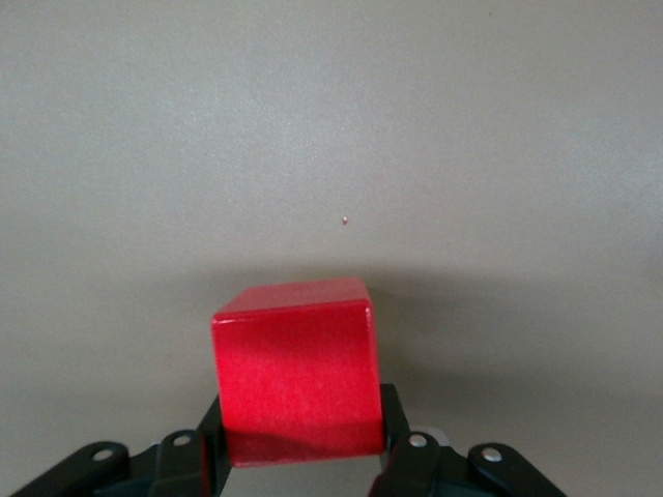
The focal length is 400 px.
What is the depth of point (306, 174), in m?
0.21
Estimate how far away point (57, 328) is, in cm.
21.7
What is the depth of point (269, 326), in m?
0.12
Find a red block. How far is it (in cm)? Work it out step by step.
Location: (295, 351)
Endpoints: (219, 380), (377, 364)
Span in pixels = √((377 - 219)² + (380 - 364)²) = 159 px
True span ≈ 4.9 cm
Depth = focal length · true span / span in pixels = 400 · 4.9 / 159 = 12.3 cm
